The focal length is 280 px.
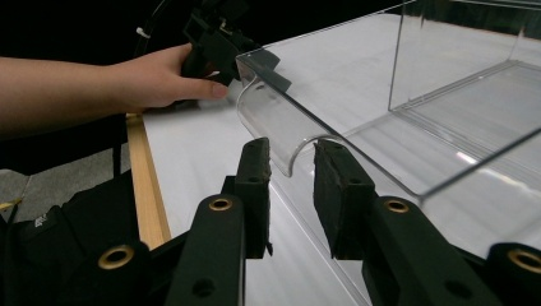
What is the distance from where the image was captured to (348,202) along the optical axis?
0.075 m

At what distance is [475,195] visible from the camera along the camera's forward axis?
19.2 centimetres

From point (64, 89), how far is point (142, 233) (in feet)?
0.641

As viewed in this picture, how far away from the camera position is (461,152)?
227mm

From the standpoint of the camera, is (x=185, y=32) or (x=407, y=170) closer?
(x=407, y=170)

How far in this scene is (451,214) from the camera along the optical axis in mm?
183

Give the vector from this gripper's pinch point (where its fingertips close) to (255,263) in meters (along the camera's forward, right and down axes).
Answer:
(0.063, -0.018, 0.063)

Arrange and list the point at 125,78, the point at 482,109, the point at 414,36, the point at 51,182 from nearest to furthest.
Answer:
the point at 414,36 < the point at 482,109 < the point at 125,78 < the point at 51,182

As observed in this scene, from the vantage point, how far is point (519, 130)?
23.7 cm

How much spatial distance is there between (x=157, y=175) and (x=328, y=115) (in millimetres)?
182

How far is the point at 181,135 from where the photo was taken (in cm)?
30.3

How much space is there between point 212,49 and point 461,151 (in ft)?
0.829

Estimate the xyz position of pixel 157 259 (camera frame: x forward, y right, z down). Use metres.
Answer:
(0.066, -0.027, 0.025)

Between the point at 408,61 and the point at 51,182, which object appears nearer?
the point at 408,61

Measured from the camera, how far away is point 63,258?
242 millimetres

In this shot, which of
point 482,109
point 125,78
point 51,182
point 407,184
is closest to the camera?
point 407,184

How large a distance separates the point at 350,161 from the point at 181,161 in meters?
0.212

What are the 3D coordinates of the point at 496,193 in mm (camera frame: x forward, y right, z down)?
(191, 157, 28)

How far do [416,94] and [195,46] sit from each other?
0.237m

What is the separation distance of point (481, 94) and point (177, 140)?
322 mm

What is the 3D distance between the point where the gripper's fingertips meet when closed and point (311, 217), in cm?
9.2

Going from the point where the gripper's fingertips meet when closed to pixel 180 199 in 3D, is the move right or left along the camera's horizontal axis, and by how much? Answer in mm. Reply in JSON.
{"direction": "left", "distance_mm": 82}

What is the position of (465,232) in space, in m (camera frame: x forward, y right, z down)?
(0.171, 0.121, 0.050)

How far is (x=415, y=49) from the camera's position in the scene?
9.56 inches

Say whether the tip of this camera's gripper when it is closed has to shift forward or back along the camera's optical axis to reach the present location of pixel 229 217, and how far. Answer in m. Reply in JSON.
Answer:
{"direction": "back", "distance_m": 0.046}

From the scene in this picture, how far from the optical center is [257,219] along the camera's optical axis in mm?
78

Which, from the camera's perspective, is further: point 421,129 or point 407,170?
point 421,129
